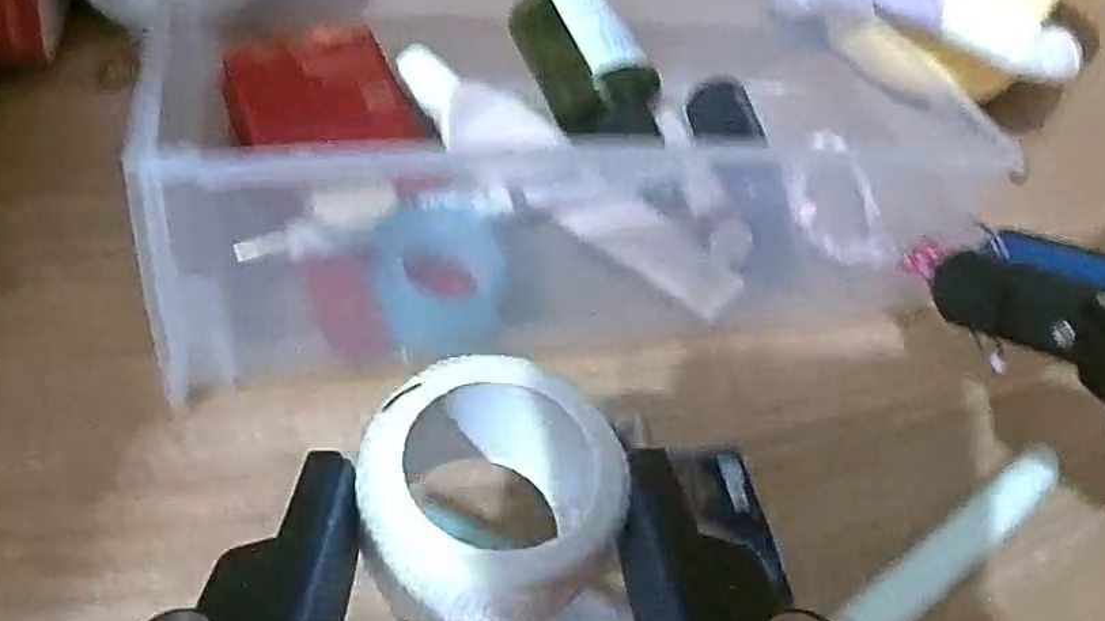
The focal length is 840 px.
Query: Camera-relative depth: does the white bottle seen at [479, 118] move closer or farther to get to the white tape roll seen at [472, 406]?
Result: Closer
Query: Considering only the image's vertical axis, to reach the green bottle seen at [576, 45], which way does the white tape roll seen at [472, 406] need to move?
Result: Up
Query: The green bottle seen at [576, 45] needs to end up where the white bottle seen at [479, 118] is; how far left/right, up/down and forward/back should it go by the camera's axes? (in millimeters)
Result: Left by 35 millimetres, then down by 26 millimetres, then forward by 4 millimetres
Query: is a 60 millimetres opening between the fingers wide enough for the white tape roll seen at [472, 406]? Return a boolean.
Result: True
